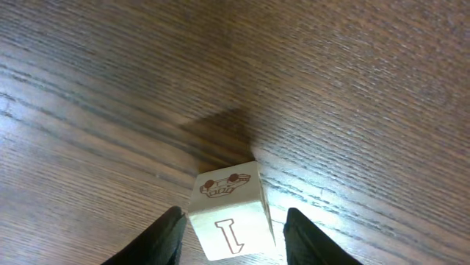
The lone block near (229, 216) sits 0.4 centimetres from the gripper's fingertips.
